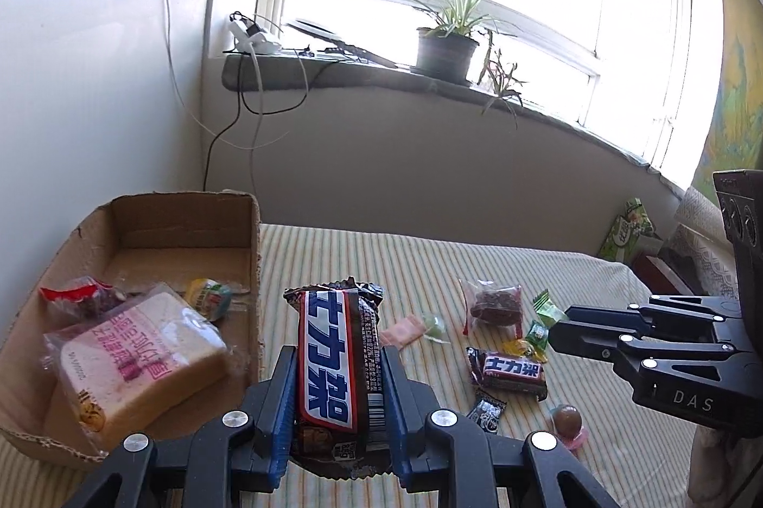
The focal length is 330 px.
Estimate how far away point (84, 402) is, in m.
0.130
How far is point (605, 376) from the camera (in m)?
0.248
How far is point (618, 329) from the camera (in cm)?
12.4
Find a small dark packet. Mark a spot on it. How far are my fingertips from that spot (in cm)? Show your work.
Where the fingertips would meet: at (339, 357), depth ≈ 13.1 cm
Small dark packet: at (341, 436), depth ≈ 9.2 cm
Ahead = object depth - fingertip depth = 9.2 - 13.1 = -3.9 cm
Right of the fingertips ≈ 0.1 cm
Down from the fingertips ≈ 1.6 cm
Total distance = sqrt(ahead^2 + right^2 + down^2) = sqrt((-3.9)^2 + 0.1^2 + 1.6^2) = 4.2 cm
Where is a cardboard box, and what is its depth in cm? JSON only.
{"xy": [133, 243], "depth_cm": 31.1}
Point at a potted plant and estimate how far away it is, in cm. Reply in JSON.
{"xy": [446, 47], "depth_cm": 56.4}
